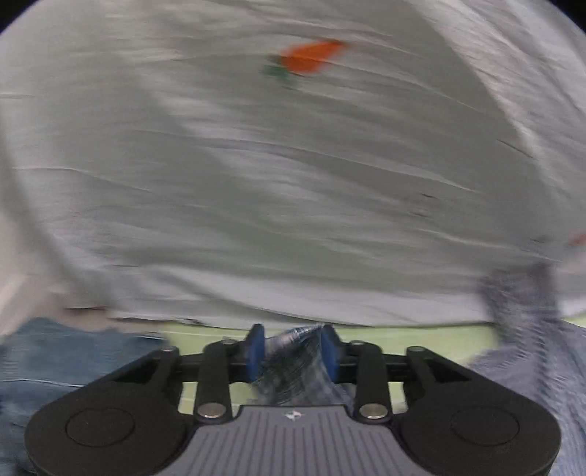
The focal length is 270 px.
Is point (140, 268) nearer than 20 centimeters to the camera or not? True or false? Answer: False.
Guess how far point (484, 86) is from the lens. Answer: From where the picture was taken, point (484, 86) is about 15.9 centimeters away.
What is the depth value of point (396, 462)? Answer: Along the camera's viewing axis, point (396, 462) is 4.1 centimeters out.
